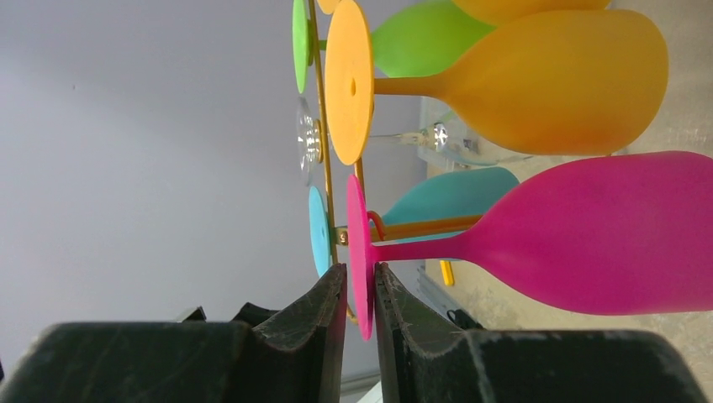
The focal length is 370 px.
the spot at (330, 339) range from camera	3.0 in.
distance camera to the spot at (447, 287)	32.2 in.
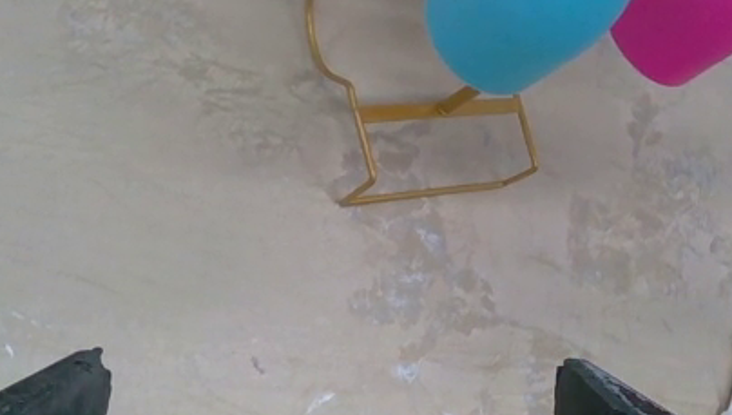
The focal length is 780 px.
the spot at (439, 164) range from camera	24.1 in.
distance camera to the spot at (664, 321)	27.1 in.
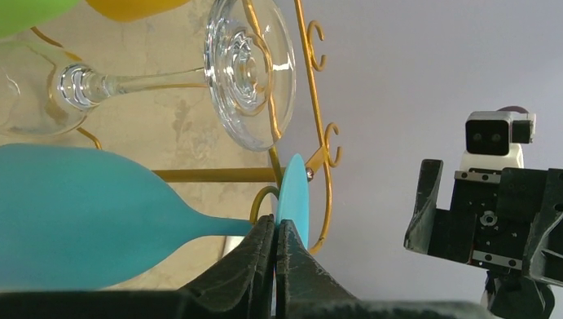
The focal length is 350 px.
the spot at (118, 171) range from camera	7.2 in.
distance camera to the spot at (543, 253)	11.0 in.
